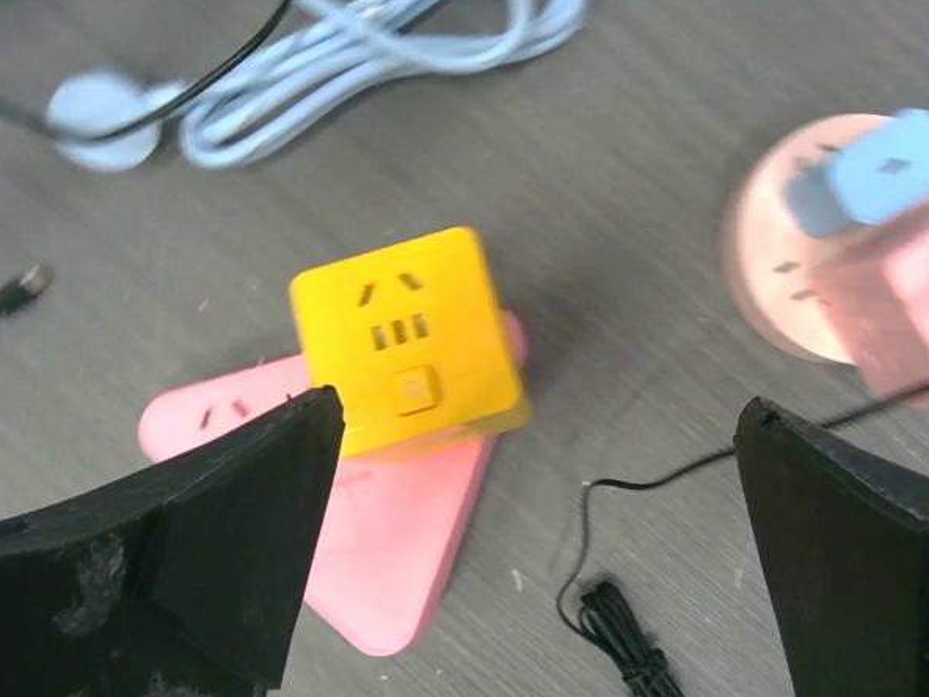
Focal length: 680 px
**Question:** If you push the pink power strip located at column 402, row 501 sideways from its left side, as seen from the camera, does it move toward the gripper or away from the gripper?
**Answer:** toward the gripper

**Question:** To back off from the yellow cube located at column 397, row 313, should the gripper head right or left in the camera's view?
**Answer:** right

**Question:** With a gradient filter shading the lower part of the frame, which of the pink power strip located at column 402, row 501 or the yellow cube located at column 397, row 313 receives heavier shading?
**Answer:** the pink power strip

